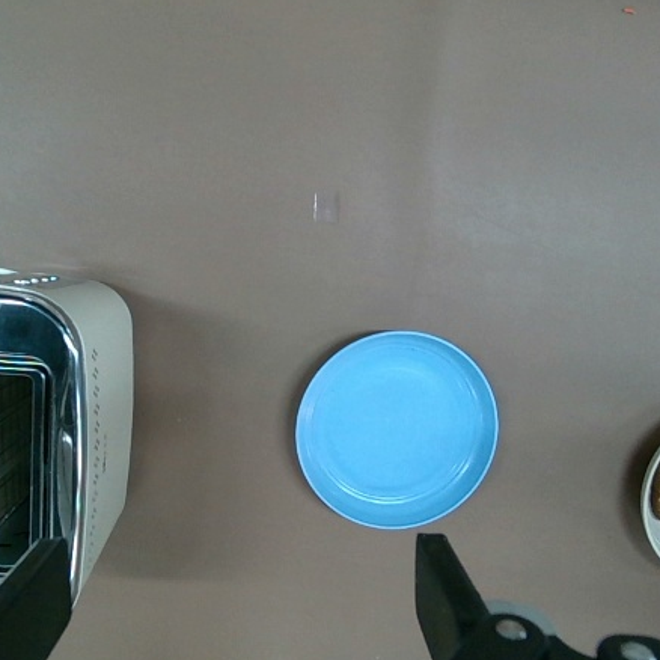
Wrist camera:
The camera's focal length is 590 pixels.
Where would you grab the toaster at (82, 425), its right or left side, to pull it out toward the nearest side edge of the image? left
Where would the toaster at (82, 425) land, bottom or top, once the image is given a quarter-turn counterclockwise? bottom
